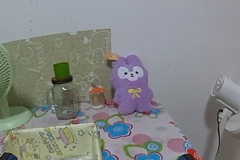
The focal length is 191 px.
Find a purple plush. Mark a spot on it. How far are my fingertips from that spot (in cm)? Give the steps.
Where the fingertips would meet: at (98, 153), depth ≈ 12.9 cm
Purple plush: at (131, 86), depth ≈ 63.2 cm
Ahead = object depth − fingertip depth = 63.2 − 12.9 = 50.3 cm
Right of the fingertips ≈ 11.4 cm
Down from the fingertips ≈ -8.3 cm
Total distance = √(ahead² + right² + down²) = √(50.3² + 11.4² + (-8.3)²) = 52.2 cm
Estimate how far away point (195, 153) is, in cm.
41.0
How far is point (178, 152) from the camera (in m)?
0.421
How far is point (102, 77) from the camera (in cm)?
75.0
